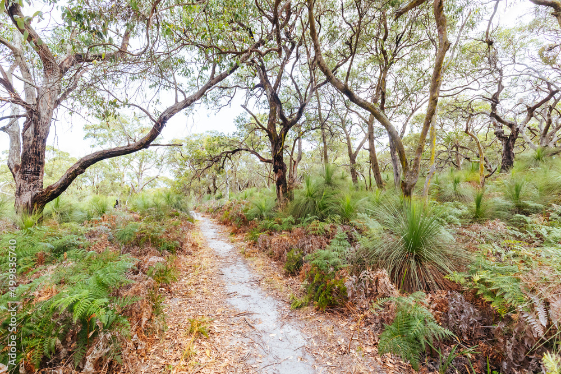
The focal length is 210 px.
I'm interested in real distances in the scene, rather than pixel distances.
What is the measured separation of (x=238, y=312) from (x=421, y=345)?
2.32 m

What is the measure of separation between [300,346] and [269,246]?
3081 millimetres

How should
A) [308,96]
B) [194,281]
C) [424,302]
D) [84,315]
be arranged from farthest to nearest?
[308,96] → [194,281] → [424,302] → [84,315]

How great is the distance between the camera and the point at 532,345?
171 centimetres

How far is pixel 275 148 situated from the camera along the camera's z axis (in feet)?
25.0

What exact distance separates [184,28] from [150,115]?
2.11 metres

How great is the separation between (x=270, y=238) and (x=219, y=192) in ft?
97.0

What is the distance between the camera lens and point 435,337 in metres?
2.21

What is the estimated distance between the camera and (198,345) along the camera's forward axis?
97.4 inches

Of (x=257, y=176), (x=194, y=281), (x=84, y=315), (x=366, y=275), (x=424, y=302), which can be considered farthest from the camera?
(x=257, y=176)

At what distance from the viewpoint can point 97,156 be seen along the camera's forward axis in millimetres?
5496

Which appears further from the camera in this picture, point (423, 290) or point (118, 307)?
point (423, 290)

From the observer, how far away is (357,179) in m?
10.9

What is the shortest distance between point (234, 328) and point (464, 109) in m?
13.0

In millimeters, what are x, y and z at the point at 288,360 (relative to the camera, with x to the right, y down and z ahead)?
(83, 1896, 2334)

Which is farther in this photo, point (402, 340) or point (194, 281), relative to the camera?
point (194, 281)

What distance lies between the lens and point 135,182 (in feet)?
90.7

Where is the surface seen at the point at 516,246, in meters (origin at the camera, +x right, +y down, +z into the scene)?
(2.58, 0.65, 2.33)

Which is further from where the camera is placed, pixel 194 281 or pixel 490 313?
pixel 194 281

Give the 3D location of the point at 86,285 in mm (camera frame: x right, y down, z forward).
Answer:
(-2092, 1059, 2303)

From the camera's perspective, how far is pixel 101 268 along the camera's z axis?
2729 mm

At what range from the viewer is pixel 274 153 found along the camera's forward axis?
7699 mm

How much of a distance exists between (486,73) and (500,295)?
465 inches
